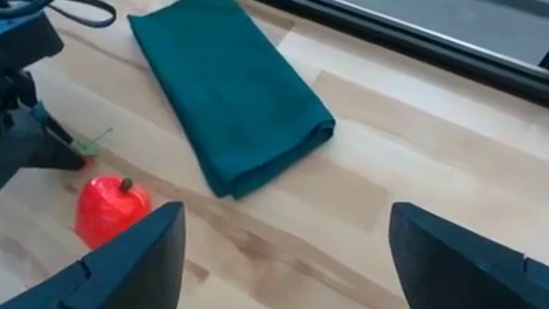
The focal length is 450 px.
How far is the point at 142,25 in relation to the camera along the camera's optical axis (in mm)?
465

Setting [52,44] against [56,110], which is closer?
[52,44]

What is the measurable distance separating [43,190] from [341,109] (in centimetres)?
28.1

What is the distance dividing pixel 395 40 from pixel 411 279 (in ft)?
1.24

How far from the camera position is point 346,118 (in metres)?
0.41

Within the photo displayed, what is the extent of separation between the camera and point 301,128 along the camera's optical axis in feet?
1.29

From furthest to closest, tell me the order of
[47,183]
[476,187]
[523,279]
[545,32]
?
[545,32], [47,183], [476,187], [523,279]

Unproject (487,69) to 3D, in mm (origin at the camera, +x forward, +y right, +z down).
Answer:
(407, 192, -77)

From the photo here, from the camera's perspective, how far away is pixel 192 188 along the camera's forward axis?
38.7 centimetres

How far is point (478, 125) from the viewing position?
1.311 ft

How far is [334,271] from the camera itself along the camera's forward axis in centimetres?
34.6

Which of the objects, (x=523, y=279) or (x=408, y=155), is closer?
(x=523, y=279)

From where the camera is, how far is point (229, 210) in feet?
1.23

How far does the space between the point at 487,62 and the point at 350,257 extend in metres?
0.22

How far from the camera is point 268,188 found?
383mm

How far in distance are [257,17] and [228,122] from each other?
5.64 inches

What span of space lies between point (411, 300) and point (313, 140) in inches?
11.63

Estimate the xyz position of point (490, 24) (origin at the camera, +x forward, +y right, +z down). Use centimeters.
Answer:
(155.9, 74.5, -45.1)

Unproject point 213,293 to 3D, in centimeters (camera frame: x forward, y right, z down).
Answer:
(34.4, -4.7, 10.6)

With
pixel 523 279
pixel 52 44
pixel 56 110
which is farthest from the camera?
pixel 56 110

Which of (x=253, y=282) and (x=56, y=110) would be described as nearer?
(x=253, y=282)

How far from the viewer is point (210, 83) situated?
1.409 ft

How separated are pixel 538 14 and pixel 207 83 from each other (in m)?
1.55
